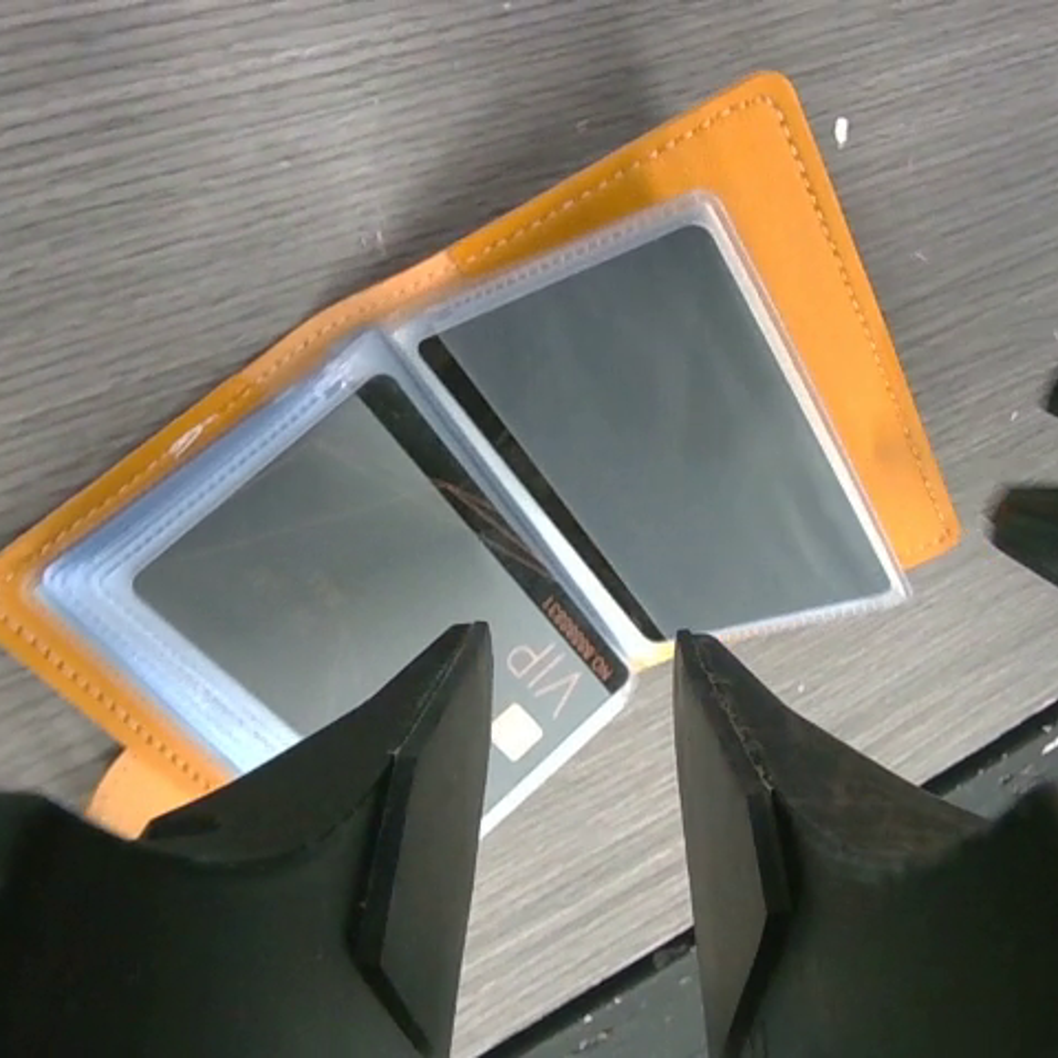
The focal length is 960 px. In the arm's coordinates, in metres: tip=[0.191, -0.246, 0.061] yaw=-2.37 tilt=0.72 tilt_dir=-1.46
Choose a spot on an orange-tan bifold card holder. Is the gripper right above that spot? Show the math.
Orange-tan bifold card holder: at (571, 446)
Where the gripper would land: (489, 578)
Offset right in the picture ≈ 0.014 m
Offset up in the picture ≈ 0.026 m
Picture right, in the arm's axes = (cos(yaw), sin(yaw)) = (cos(-2.37), sin(-2.37)) = (-0.717, -0.697)
Picture up, in the arm's axes = (-sin(yaw), cos(yaw)) = (0.697, -0.717)
Move = offset right * picture right + offset up * picture up = 0.014 * (-0.717, -0.697) + 0.026 * (0.697, -0.717) = (0.008, -0.028) m
Goal = tip + move = (0.191, -0.246) + (0.008, -0.028) = (0.199, -0.274) m
Length of the move = sqrt(0.008^2 + (-0.028)^2) = 0.029 m
Lined up (within 0.02 m)? 0.029 >= 0.02, so no
